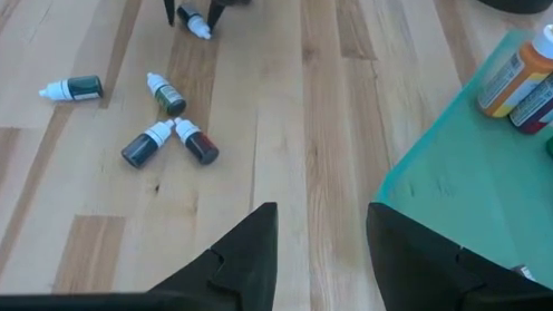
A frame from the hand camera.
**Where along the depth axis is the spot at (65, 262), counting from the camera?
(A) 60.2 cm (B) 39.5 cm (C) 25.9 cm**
(C)

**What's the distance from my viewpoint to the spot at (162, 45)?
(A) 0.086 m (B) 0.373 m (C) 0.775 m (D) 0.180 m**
(B)

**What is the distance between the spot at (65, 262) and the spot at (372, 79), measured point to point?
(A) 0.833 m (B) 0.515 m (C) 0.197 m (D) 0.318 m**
(D)

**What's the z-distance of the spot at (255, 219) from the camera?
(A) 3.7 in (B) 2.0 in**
(A)

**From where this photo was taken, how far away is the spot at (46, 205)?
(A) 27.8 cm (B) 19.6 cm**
(A)

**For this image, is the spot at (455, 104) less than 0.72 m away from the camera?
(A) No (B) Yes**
(B)

